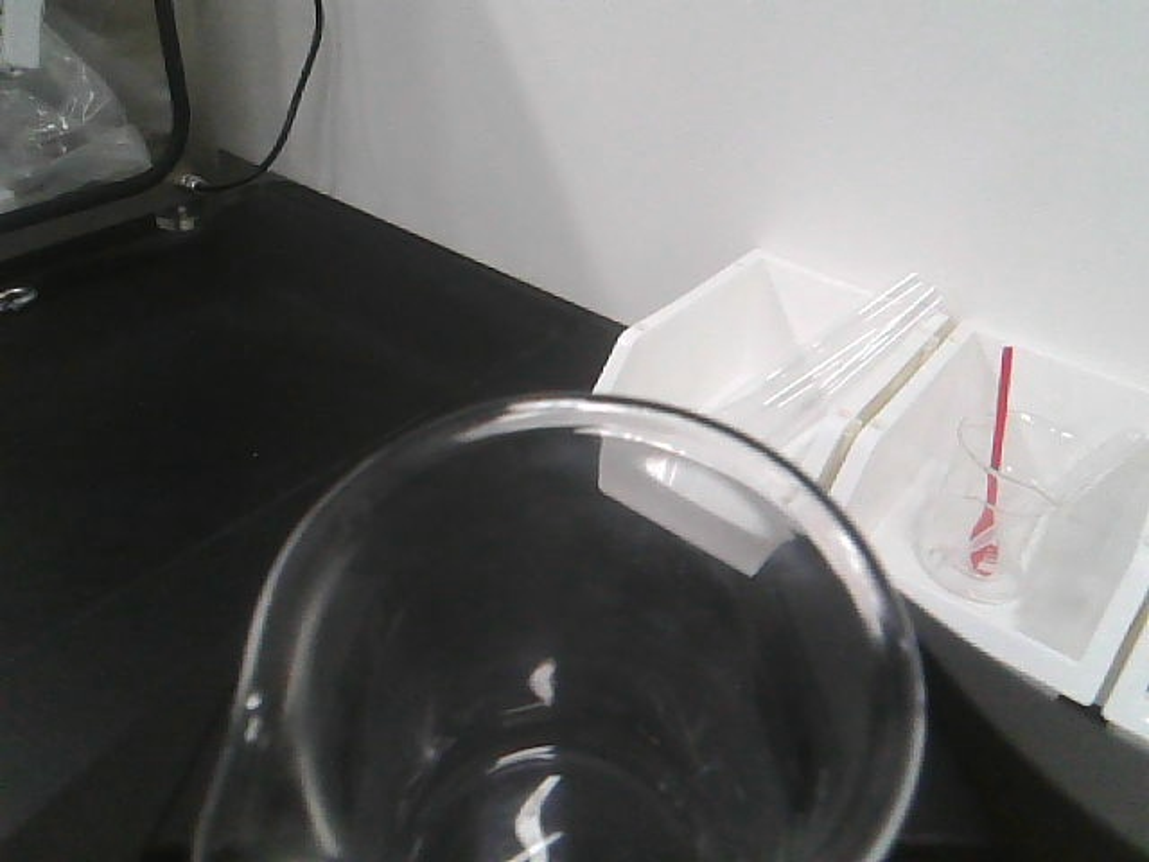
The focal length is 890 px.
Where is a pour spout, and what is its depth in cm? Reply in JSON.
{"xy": [575, 703], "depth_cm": 11.6}
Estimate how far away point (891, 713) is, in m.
0.089
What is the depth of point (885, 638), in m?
0.094
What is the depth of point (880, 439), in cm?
52.9
